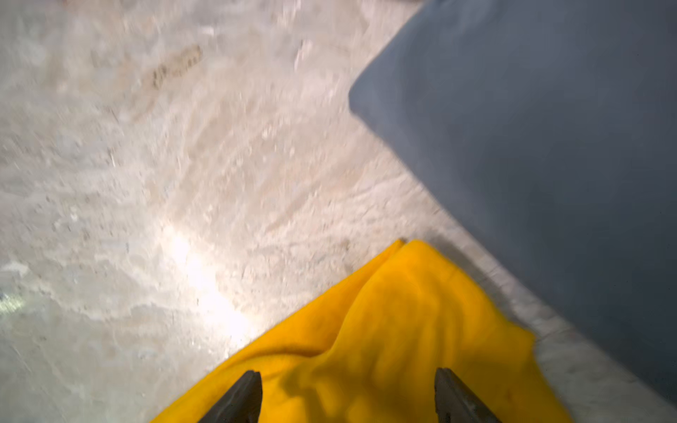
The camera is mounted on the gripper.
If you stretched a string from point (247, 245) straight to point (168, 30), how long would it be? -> about 15.8 cm
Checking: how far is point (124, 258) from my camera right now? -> about 15.6 cm
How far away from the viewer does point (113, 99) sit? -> about 16.9 cm
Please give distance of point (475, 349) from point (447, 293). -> about 2.8 cm
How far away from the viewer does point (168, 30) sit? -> about 17.1 cm
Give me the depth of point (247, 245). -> about 14.9 cm
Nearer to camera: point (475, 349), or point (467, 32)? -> point (475, 349)
